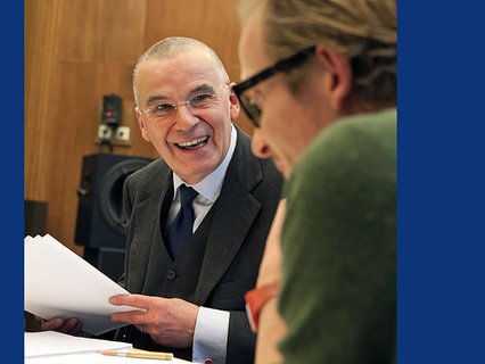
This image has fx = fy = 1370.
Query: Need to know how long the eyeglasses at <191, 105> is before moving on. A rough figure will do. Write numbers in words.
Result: thirteen centimetres
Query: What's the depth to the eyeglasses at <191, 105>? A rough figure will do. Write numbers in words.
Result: two hundred twenty-one centimetres
